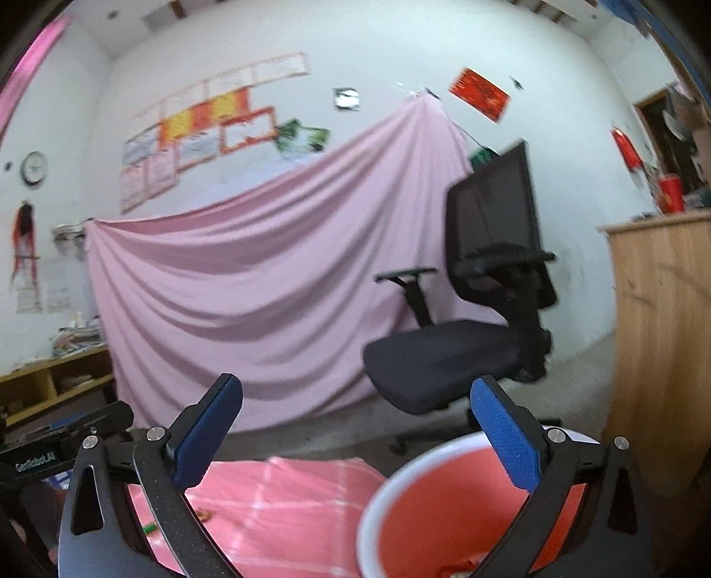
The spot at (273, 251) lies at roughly one thousand thirty-five millimetres from the camera.
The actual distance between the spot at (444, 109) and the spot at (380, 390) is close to one thousand three hundred twelve millimetres.
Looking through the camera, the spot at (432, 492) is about two hundred seventy millimetres away.
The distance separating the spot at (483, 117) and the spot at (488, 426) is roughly one thousand five hundred seventy-six millimetres.
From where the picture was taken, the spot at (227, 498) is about two hundred fifty-one millimetres away.
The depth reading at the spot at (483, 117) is one thousand one hundred ten millimetres.
